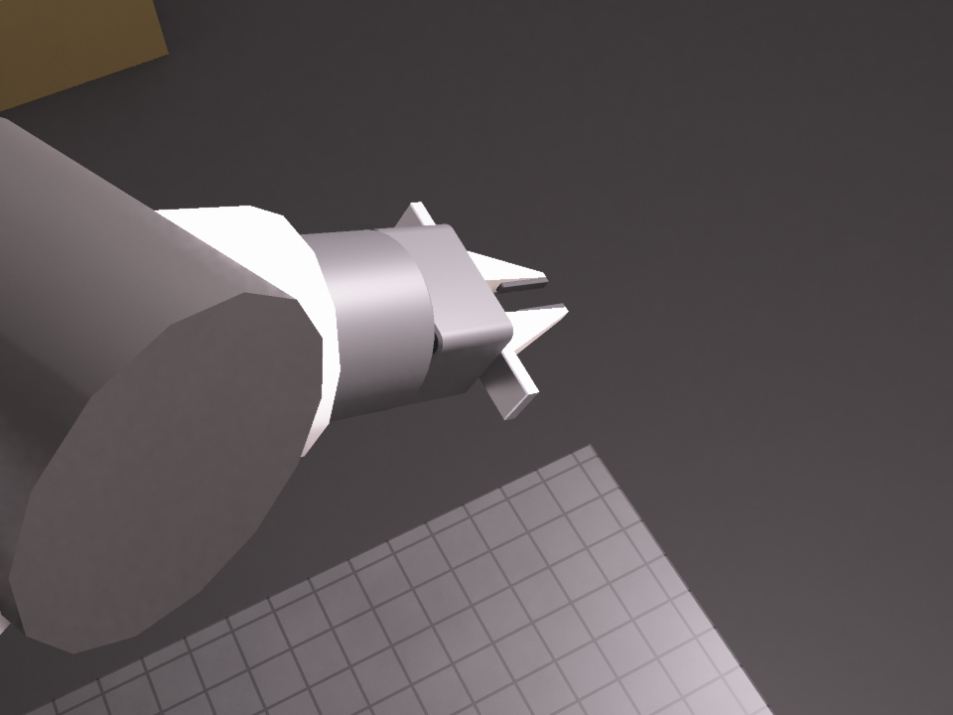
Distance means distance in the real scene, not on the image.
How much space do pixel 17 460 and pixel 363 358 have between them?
123mm

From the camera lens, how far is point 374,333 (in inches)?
13.75

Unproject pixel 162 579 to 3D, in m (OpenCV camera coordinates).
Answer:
(-0.082, 0.058, 0.305)

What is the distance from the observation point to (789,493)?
4.966ft

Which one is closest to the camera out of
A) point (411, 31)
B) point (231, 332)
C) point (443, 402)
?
point (231, 332)

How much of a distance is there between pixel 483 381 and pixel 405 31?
1758mm

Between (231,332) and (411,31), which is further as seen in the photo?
(411,31)

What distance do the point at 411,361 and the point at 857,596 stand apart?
1.208 metres

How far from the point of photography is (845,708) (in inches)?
53.16

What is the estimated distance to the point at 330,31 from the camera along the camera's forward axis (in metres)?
2.064

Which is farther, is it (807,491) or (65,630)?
(807,491)

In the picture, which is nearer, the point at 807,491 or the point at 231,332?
the point at 231,332

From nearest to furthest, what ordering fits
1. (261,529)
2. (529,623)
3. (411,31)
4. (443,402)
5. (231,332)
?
(231,332)
(529,623)
(261,529)
(443,402)
(411,31)

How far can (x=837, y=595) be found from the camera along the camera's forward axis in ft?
4.694

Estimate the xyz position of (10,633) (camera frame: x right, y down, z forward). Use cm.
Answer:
(-57.0, 33.7, 142.7)

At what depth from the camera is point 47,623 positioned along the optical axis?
0.889 feet

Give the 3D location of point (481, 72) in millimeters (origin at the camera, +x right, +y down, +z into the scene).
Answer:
(9, -486, 1992)

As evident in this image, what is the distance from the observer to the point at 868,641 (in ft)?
4.582

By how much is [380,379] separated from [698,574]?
116.5 centimetres

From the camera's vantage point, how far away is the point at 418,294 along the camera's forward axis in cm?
36.2

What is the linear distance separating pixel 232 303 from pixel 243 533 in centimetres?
8.8

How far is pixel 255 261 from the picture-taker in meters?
0.318

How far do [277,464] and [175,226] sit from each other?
7.1 centimetres
